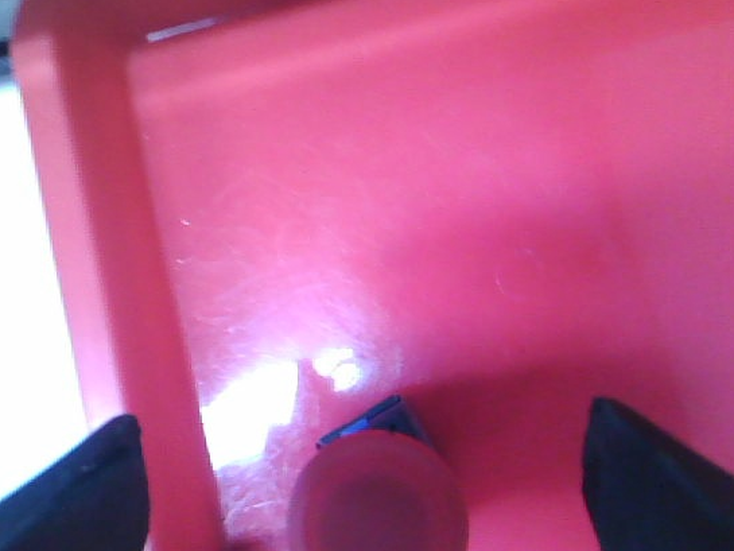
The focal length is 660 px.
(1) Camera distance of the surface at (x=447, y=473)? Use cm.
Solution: 14.2 cm
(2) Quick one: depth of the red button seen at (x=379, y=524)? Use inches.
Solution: 5.3 in
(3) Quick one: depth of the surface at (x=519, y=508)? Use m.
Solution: 0.206 m
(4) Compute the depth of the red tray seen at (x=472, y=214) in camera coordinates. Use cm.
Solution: 21.4 cm
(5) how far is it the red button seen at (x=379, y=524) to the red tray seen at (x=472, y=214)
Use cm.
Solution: 11.1 cm
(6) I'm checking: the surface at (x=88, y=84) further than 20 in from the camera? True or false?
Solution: false
